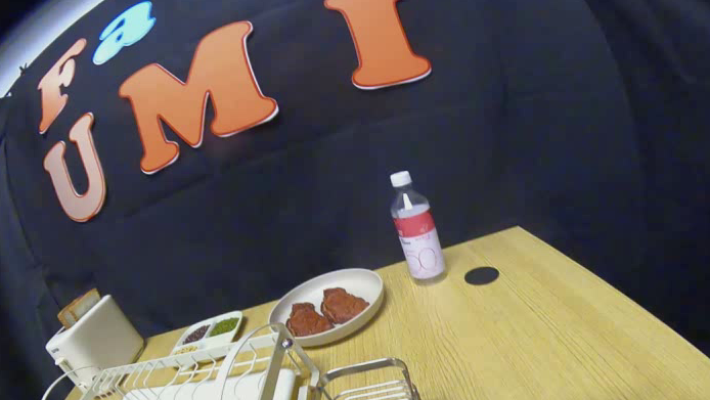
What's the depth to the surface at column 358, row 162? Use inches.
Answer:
24.3 in
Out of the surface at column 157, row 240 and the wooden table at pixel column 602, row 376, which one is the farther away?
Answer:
The surface at column 157, row 240
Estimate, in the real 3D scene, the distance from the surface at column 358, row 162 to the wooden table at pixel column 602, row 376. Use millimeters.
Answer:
534 mm
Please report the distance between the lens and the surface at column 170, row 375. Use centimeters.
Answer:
40.7 cm
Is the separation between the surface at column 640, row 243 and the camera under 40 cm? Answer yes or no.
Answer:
No
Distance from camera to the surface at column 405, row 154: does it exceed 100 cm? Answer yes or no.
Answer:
No
